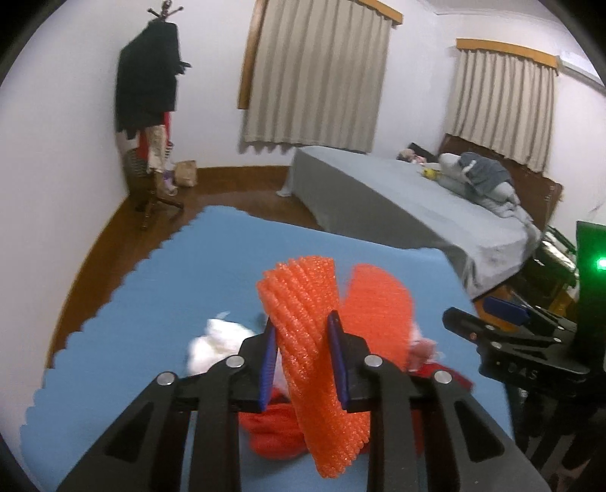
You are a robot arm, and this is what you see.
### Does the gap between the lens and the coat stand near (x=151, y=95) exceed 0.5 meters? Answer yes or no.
yes

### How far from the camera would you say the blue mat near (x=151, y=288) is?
0.29 meters

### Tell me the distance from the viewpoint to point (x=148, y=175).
1.33 meters

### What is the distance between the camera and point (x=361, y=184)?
1.21 meters

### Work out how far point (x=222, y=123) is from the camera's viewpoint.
1.92 meters

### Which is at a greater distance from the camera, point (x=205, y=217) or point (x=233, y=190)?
point (x=233, y=190)

